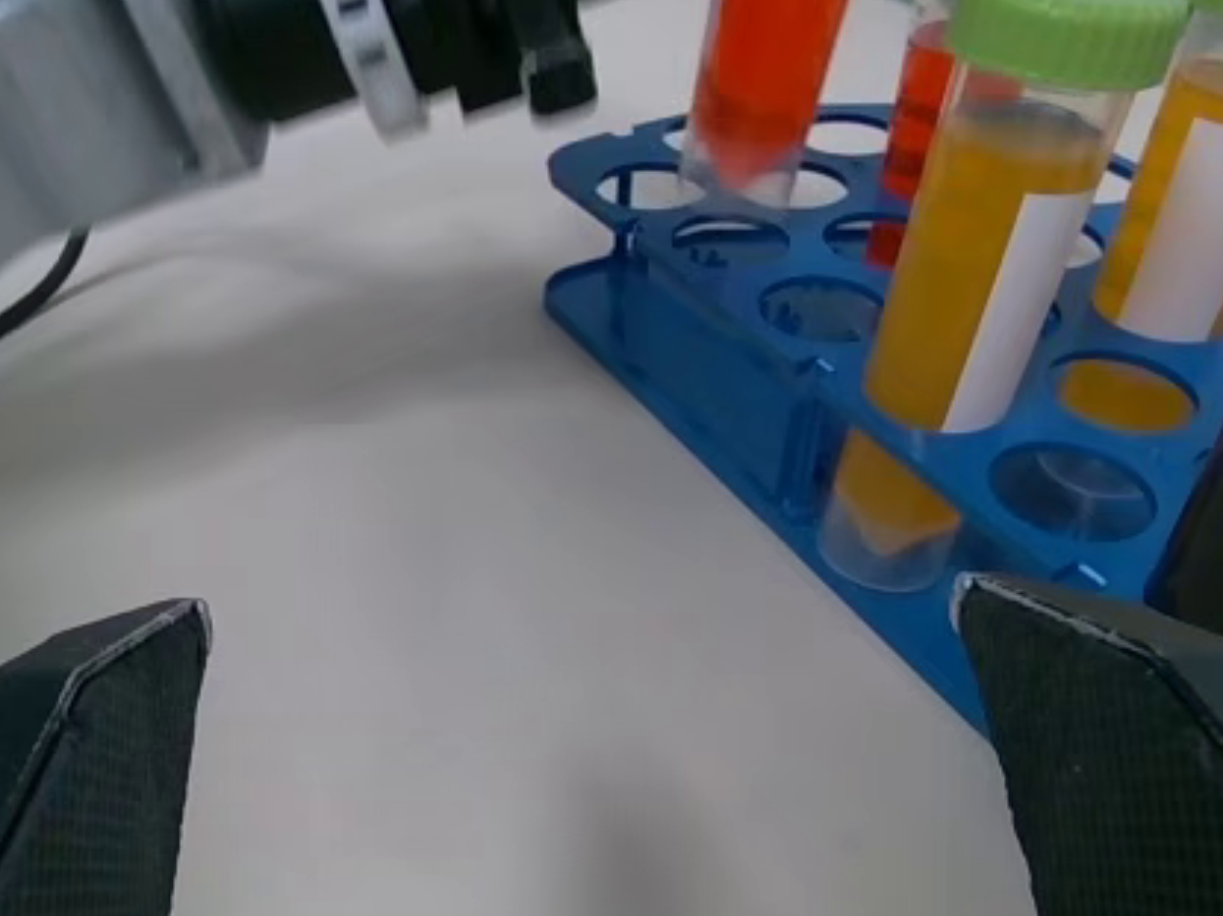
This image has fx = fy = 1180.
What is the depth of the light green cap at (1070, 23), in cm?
18.4
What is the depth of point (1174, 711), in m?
0.071
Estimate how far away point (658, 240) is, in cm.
28.4
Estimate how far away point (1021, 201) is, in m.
0.200
